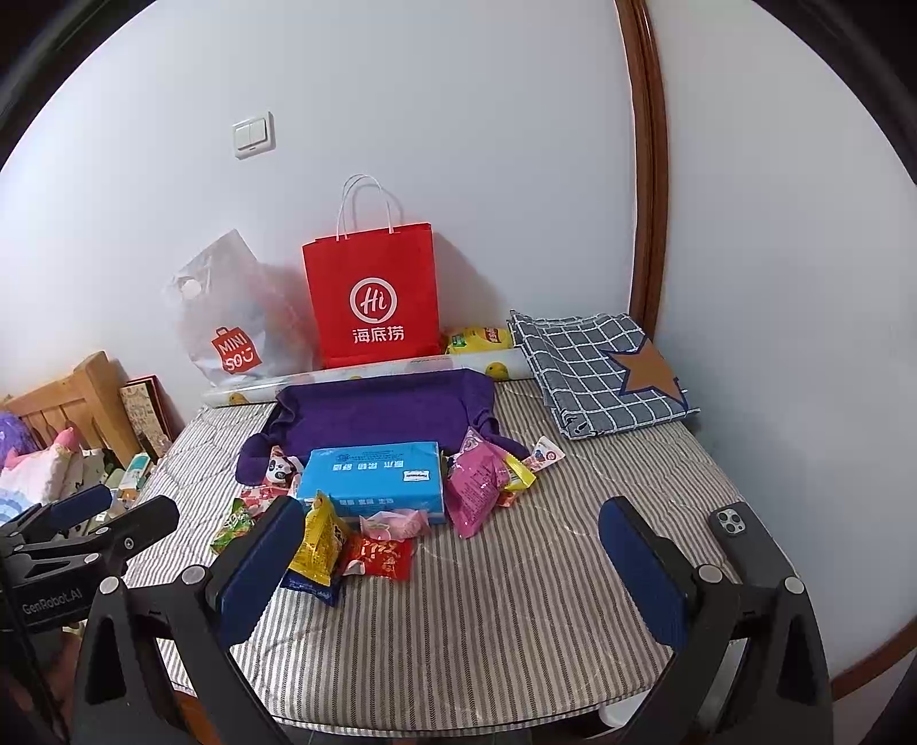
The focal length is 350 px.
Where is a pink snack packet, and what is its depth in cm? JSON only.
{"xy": [479, 474], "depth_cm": 36.0}
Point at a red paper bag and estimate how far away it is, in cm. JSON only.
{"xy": [371, 280], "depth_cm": 57.4}
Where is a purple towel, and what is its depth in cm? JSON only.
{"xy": [422, 407], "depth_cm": 56.6}
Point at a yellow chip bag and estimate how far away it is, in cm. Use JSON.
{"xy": [326, 534], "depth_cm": 30.0}
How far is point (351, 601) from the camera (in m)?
0.286
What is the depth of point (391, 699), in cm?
20.2
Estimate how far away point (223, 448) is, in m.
0.499
